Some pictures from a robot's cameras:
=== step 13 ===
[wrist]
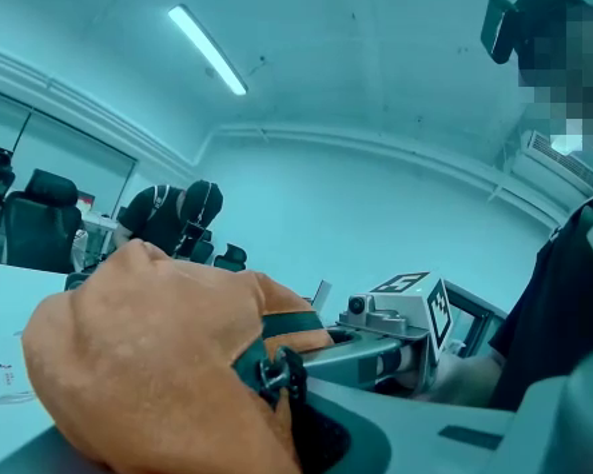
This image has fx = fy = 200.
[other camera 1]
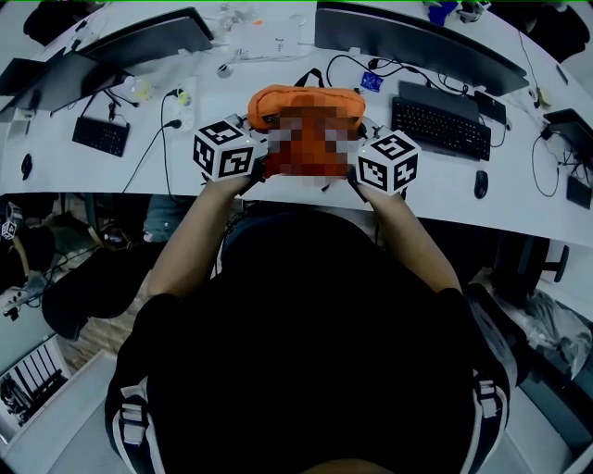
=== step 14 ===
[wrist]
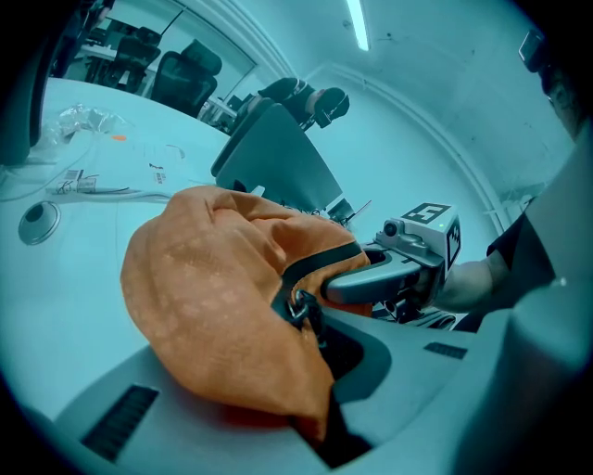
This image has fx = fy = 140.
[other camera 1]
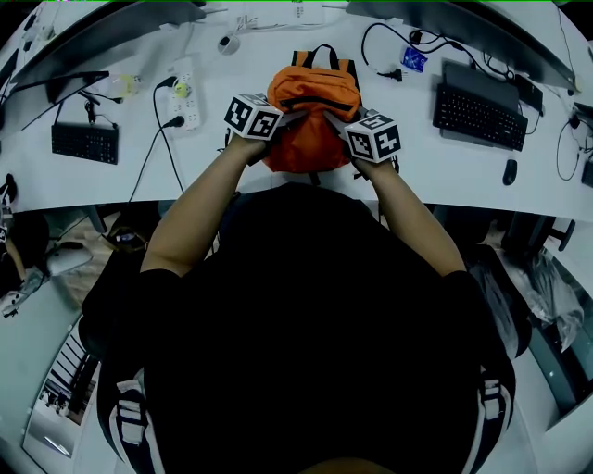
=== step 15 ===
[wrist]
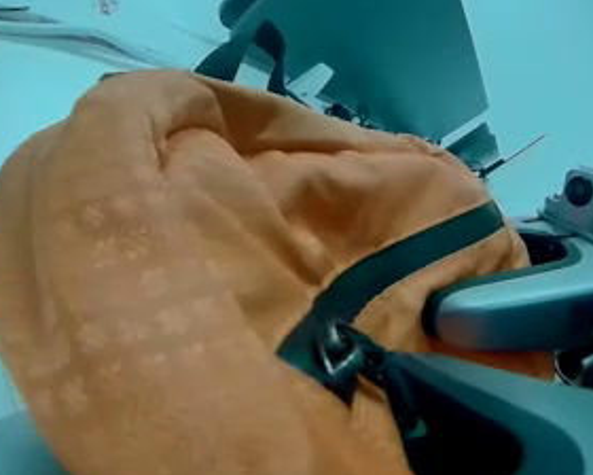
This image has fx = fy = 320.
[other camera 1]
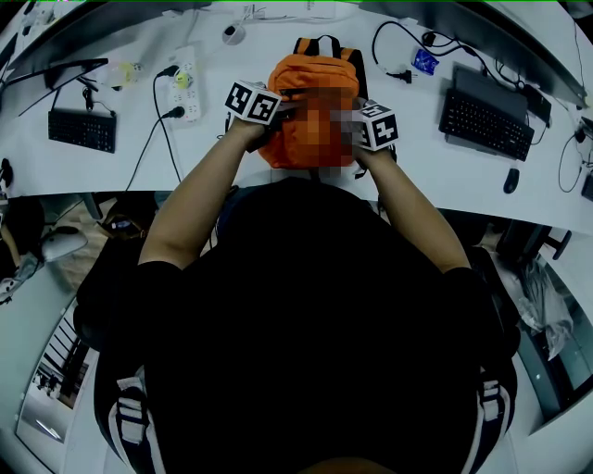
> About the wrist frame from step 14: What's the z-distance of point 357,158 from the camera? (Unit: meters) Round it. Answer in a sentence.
Point 357,158 is at a depth of 1.9 meters.
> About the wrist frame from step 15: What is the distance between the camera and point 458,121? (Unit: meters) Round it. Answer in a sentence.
The distance between the lens and point 458,121 is 0.8 meters.
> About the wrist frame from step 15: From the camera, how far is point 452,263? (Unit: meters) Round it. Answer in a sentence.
Along the camera's viewing axis, point 452,263 is 0.1 meters out.
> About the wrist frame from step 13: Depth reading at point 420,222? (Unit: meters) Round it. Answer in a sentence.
The range from the camera to point 420,222 is 2.1 meters.
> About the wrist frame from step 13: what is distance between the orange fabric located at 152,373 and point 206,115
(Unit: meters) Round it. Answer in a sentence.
The 3D distance between the orange fabric located at 152,373 and point 206,115 comes to 3.9 meters.
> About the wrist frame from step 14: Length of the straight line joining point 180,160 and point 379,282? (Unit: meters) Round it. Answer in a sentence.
The direct distance between point 180,160 and point 379,282 works out to 0.5 meters.
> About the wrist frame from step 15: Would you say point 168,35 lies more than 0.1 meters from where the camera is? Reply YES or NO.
YES
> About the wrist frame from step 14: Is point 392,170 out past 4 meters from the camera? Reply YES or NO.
NO
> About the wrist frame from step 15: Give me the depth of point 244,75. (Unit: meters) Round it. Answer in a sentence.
Point 244,75 lies at roughly 0.3 meters from the camera.
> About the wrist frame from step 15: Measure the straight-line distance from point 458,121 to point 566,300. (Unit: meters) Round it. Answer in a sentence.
Going straight from point 458,121 to point 566,300 covers 0.8 meters.
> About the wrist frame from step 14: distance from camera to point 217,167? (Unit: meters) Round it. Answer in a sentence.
Point 217,167 appears at a camera distance of 0.3 meters.
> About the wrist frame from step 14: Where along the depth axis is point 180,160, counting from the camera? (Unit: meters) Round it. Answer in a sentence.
The depth of point 180,160 is 0.3 meters.
